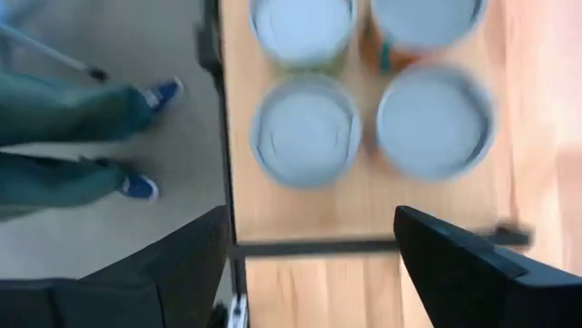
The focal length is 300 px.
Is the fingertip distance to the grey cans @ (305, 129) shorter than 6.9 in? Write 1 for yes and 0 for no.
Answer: 1
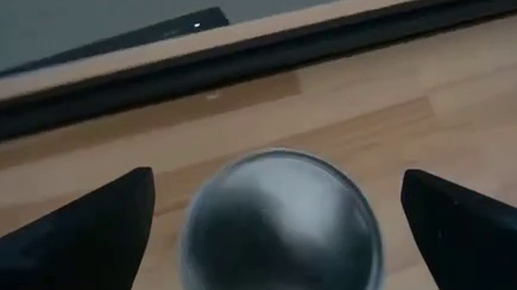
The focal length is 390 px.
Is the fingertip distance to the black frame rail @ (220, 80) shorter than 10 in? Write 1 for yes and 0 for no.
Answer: 1
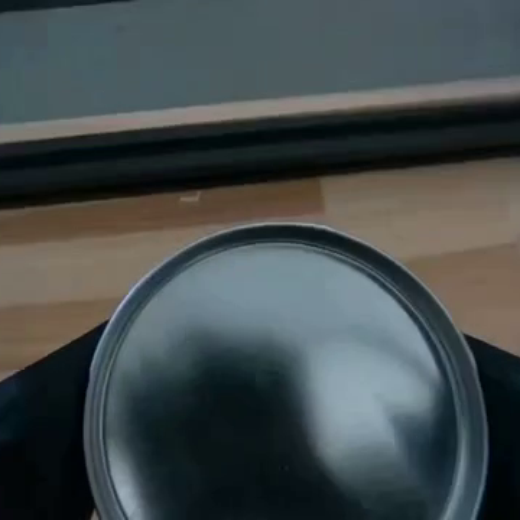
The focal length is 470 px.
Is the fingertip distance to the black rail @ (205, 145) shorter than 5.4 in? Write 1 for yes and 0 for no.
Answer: 1
